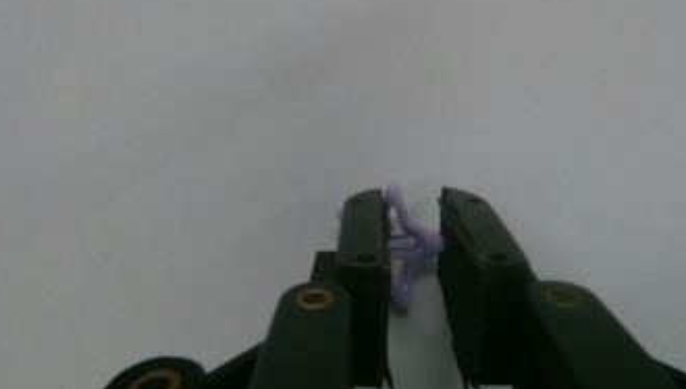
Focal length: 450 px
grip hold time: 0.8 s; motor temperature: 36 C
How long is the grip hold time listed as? 0.8 s
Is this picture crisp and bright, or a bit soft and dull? It's a bit soft and grainy, with dull, fairly even lighting.
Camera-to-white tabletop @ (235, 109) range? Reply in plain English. Roughly 14.2 centimetres from the viewpoint.
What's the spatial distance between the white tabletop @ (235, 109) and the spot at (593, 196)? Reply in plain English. Around 10.6 centimetres, point to point.
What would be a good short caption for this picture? A dark two-fingered gripper closes around a small purple object on a pale surface.
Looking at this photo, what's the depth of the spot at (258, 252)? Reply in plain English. 12.3 centimetres from the camera.
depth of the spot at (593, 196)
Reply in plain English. That's 11.5 centimetres.
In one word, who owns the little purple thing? Unknown
